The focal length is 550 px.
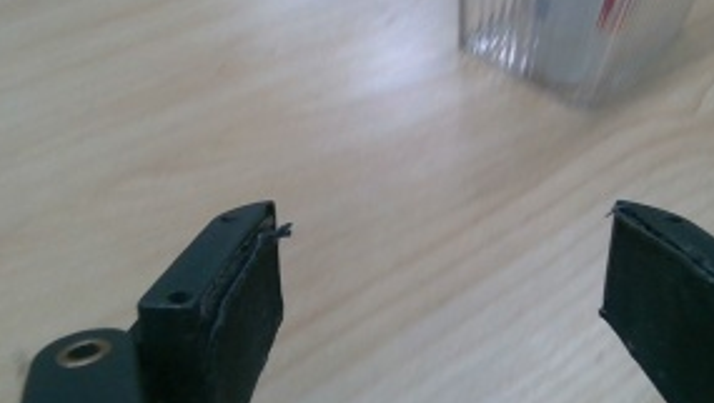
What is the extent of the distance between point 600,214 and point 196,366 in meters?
0.183

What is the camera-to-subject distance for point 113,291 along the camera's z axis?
0.203 metres

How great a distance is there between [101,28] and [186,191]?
0.147m

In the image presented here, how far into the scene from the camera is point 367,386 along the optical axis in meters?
0.173

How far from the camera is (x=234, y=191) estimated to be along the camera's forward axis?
230 mm

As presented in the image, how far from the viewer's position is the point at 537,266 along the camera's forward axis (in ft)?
0.646

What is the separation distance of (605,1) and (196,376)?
0.706 ft

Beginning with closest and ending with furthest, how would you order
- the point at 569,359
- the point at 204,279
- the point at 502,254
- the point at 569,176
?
the point at 204,279 → the point at 569,359 → the point at 502,254 → the point at 569,176

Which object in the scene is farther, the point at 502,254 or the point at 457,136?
the point at 457,136

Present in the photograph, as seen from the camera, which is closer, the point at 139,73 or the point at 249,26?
the point at 139,73

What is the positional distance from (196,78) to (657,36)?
9.14 inches

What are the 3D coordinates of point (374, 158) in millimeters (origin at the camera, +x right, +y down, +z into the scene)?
(8, -18, 237)

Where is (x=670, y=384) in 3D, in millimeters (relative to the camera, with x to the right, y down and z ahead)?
(49, 29, 82)

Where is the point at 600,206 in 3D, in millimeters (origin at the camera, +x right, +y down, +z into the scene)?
(97, 2, 212)

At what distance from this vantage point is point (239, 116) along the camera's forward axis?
26.1 cm

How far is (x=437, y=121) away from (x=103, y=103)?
0.163 m

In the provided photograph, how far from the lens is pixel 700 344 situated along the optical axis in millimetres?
74

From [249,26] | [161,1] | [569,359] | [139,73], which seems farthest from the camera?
[161,1]

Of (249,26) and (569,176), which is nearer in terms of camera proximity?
(569,176)

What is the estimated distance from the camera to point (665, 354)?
0.083 meters

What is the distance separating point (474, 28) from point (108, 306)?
210 mm

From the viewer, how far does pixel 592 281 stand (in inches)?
7.52

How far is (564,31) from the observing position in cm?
23.6
